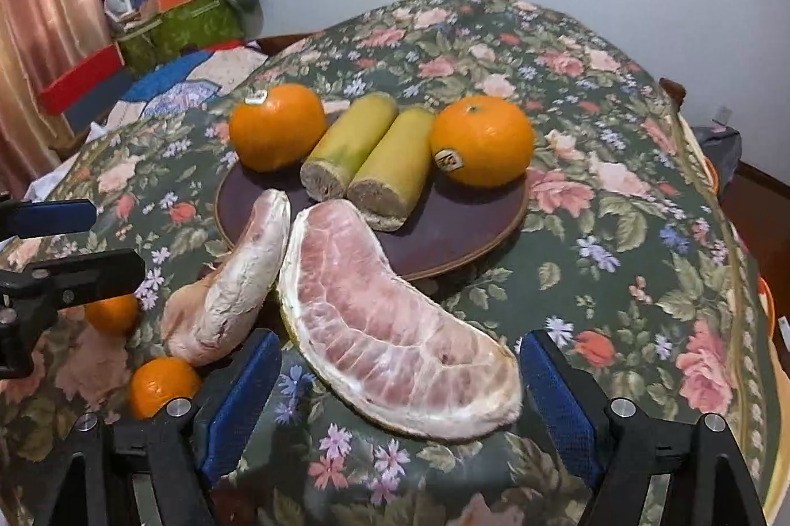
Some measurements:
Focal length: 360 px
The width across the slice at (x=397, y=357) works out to 2 in.
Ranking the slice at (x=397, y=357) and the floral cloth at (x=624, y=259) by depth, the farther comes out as the floral cloth.
